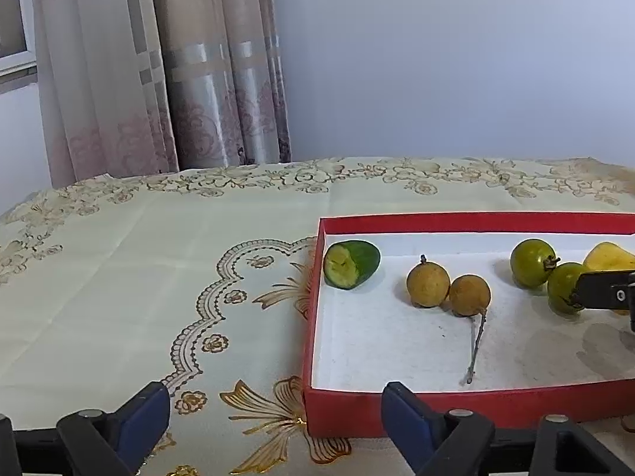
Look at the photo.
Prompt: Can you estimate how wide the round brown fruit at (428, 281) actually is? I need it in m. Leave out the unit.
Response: 0.028

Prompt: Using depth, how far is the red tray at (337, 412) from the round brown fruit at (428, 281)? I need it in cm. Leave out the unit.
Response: 11.9

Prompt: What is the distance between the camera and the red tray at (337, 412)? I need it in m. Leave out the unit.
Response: 0.194

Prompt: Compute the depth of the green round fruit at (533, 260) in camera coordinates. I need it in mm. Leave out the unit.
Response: 271

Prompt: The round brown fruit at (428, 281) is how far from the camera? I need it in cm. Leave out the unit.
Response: 27.1

